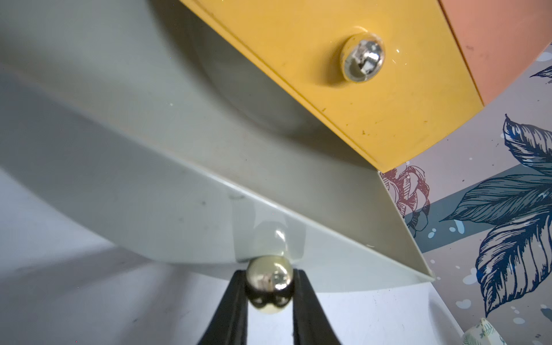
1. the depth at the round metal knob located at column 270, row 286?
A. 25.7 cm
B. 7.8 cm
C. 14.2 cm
B
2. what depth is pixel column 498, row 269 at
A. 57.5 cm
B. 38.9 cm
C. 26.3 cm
B
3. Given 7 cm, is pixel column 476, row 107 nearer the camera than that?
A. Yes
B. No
B
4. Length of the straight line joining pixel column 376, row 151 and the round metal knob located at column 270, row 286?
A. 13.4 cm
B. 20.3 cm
A
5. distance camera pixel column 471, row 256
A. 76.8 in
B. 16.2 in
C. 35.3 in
B
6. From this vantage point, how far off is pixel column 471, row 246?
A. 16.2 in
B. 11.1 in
A
